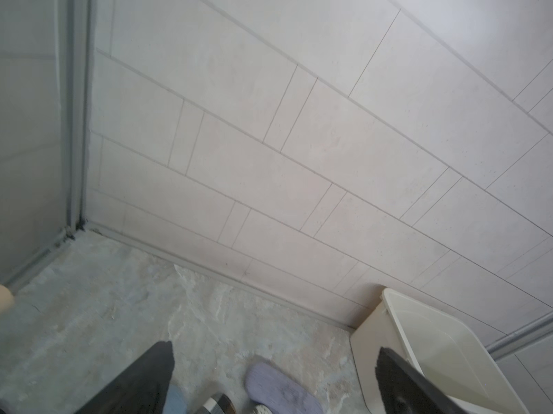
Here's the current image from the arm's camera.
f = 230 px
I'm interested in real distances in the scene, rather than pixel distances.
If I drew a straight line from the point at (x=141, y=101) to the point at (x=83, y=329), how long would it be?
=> 37 centimetres
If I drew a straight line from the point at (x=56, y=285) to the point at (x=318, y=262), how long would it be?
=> 52 centimetres
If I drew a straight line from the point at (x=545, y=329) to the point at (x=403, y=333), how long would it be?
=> 49 centimetres
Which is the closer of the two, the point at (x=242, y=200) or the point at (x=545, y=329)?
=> The point at (x=242, y=200)
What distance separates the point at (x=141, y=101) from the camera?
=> 42 centimetres
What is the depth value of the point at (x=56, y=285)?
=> 40 centimetres
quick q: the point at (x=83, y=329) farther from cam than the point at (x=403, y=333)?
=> No
